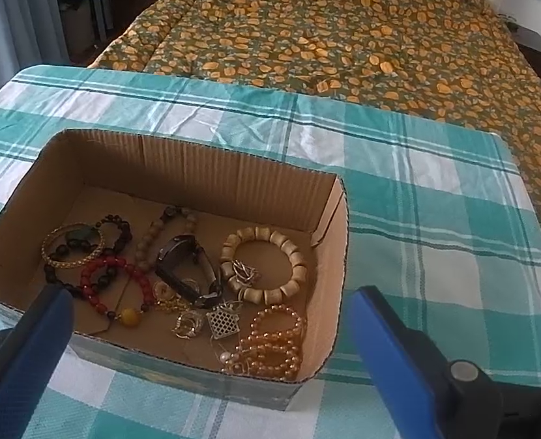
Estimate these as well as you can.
Operator: depth from camera for the point at [349, 71]
I need it in meters.
Robot: 1.20 m.
Operator: Depth to the point at [244, 11], please. I need it in meters.
Robot: 1.47 m.
Operator: what is distance of the point at [129, 15] to the camera
I need it in meters.
Robot: 2.04 m.
Operator: Is the point at [49, 200] further back in the scene than the point at [0, 114]? (yes/no)
Robot: No.
Operator: camera to the point at [453, 133] distance pls
I need it in meters.
Robot: 0.60 m.
Operator: depth of the point at [472, 3]
I need it in meters.
Robot: 1.66 m.
